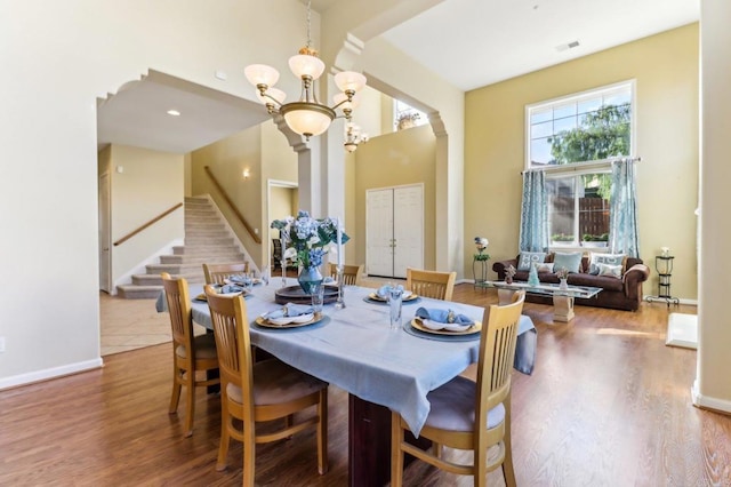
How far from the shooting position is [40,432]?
6.82ft

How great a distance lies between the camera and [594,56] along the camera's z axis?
622 centimetres

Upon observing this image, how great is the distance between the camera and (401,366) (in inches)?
48.5

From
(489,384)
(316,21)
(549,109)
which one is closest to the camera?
(489,384)

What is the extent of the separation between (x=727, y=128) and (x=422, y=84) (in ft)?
16.2

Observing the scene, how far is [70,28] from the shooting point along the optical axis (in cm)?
287

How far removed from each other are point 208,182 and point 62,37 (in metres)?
6.94

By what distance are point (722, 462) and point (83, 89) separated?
16.1 feet

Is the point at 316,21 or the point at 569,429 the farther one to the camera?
the point at 316,21

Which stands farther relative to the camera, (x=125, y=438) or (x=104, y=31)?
(x=104, y=31)

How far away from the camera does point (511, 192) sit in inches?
284

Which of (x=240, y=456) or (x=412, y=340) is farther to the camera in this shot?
(x=240, y=456)

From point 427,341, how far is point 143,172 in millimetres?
7580

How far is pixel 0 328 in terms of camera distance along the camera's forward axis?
2.63m

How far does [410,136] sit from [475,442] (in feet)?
25.9

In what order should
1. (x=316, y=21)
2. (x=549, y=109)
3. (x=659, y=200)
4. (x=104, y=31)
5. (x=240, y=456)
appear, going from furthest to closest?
(x=549, y=109)
(x=659, y=200)
(x=316, y=21)
(x=104, y=31)
(x=240, y=456)

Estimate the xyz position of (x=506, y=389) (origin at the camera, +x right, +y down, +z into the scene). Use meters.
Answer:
(0.60, 0.62, 1.50)

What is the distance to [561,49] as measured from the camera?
6.05 m

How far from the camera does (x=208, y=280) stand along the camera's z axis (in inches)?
117

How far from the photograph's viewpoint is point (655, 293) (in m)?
5.71

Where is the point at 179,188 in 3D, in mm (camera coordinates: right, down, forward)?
(-3995, -1192, 7613)

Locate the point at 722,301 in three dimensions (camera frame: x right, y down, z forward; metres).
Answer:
(2.27, 0.37, 2.25)

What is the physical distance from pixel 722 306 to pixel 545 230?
185 inches
